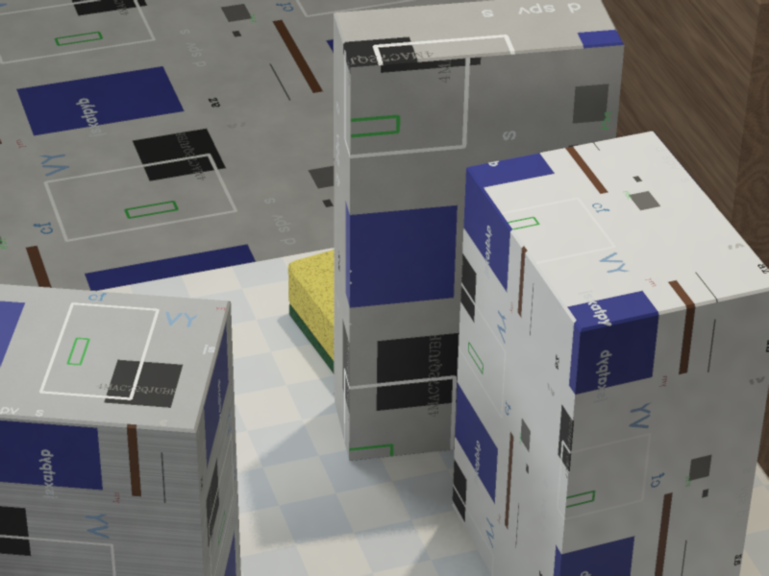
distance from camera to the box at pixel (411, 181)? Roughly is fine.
0.8 meters
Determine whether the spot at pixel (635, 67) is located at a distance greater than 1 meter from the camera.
Yes
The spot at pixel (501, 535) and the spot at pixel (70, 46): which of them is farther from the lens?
The spot at pixel (70, 46)
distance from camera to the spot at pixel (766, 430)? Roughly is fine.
1.8 meters
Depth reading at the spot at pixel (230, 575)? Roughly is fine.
0.7 meters
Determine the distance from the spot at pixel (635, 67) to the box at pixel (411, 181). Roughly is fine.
1.0 meters
